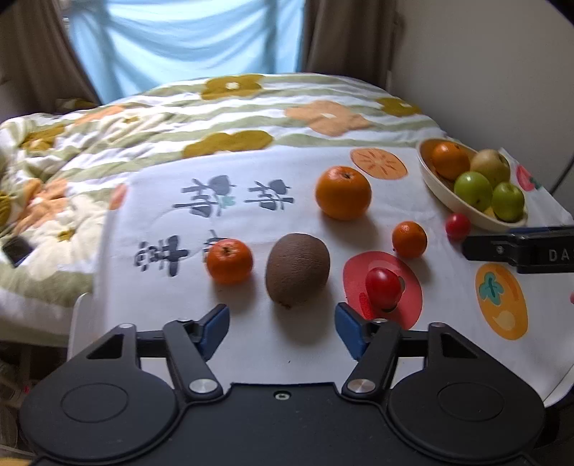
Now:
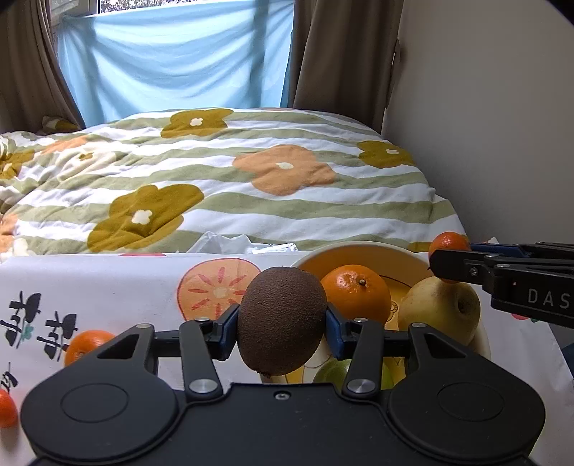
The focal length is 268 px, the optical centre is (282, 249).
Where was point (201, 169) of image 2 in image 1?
[261, 119]
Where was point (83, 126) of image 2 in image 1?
[101, 103]
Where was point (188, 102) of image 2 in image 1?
[208, 72]
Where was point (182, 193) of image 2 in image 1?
[252, 137]
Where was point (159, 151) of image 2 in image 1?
[207, 109]
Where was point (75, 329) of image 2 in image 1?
[287, 187]
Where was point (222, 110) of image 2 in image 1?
[253, 75]
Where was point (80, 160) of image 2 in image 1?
[126, 123]
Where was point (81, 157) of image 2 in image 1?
[125, 121]
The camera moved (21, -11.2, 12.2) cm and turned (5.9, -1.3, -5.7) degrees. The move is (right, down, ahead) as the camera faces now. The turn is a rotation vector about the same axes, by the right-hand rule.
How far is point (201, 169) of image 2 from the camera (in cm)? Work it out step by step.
Match in image 1: (261, 119)
Lens distortion: too large to triangulate
Depth ≈ 69.6 cm
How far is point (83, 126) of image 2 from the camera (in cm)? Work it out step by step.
Match in image 1: (101, 103)
Lens distortion: too large to triangulate
Depth ≈ 111.9 cm
